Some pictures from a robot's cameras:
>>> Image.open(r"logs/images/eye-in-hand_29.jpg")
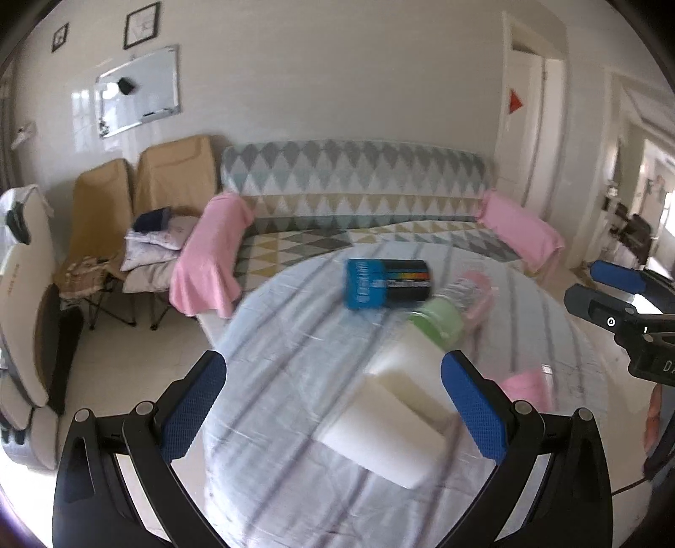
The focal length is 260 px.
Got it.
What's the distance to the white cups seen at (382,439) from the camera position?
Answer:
15.6 cm.
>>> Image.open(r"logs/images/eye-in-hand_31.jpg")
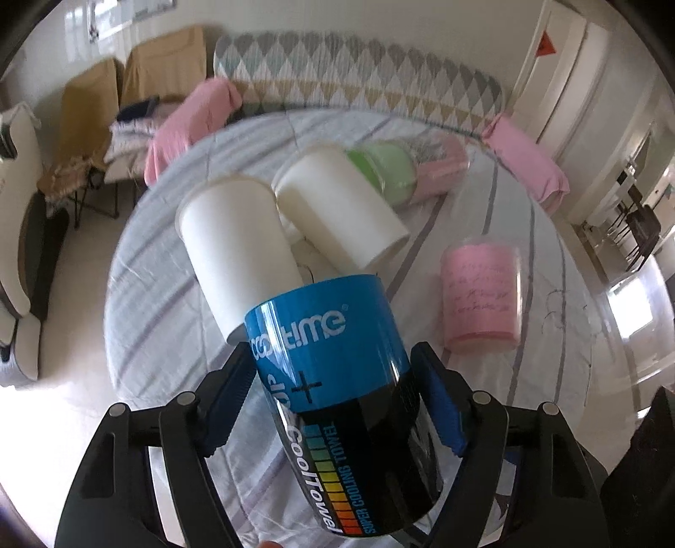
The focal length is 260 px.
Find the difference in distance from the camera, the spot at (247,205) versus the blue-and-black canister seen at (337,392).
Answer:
5.3 cm.
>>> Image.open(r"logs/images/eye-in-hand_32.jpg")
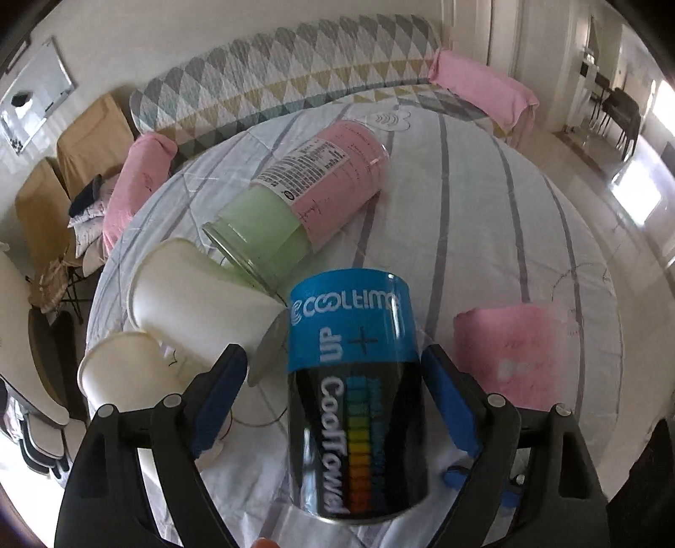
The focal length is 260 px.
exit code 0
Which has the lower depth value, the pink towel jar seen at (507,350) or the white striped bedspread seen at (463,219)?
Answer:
The pink towel jar.
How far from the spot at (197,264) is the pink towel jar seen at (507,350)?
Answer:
16.0 cm.
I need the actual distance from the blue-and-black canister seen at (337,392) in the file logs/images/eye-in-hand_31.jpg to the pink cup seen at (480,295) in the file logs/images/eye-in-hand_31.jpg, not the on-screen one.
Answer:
11.1 cm.
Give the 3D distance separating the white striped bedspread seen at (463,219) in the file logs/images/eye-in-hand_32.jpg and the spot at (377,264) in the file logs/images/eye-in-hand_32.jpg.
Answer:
8.4 cm.
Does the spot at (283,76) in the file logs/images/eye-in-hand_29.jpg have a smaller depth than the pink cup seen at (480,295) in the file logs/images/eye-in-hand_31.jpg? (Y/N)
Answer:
N.
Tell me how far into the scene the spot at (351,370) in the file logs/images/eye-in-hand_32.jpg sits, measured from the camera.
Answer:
9.0 cm.
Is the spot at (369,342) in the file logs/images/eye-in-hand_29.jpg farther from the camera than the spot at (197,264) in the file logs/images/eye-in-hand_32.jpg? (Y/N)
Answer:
Y.
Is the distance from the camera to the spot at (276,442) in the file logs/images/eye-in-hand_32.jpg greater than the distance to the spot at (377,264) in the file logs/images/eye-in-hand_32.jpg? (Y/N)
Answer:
N.
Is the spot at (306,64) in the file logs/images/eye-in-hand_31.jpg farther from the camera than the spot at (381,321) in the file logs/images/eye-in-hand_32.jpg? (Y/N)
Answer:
Y.
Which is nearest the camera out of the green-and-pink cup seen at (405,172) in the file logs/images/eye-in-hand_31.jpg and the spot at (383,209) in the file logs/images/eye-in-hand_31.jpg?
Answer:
The spot at (383,209) in the file logs/images/eye-in-hand_31.jpg.
